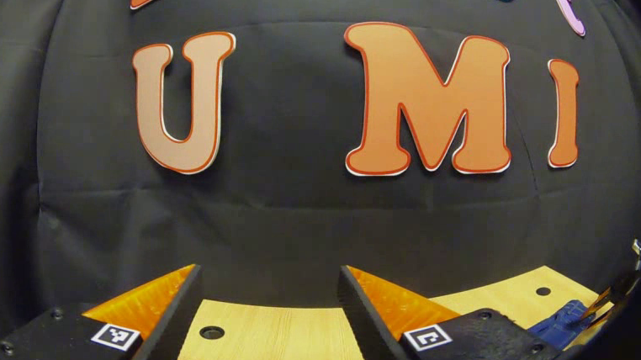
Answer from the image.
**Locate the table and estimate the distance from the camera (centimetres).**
280,339, 51 cm

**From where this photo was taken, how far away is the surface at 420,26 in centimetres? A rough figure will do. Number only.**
43

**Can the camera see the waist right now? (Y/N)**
N

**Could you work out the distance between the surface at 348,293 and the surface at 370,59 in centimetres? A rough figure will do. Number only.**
45

